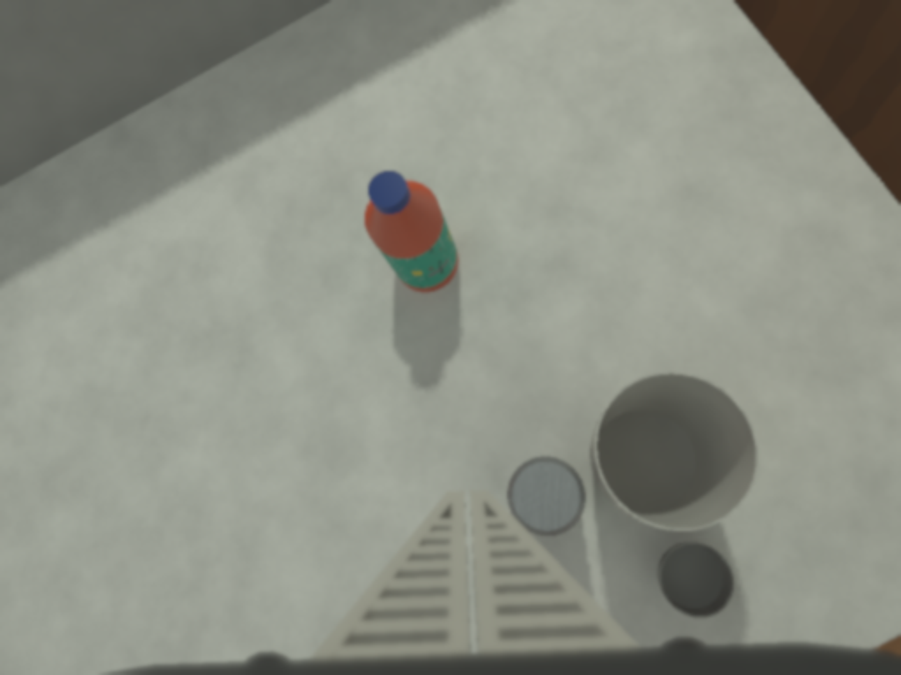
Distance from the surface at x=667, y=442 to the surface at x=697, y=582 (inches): 4.5
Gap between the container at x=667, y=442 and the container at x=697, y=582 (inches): 1.0
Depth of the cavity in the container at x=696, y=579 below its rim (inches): 0.8
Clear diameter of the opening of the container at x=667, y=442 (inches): 3.8
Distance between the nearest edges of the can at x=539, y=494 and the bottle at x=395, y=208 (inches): 7.4
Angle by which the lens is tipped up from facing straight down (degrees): 16
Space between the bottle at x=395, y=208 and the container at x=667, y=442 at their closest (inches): 7.5
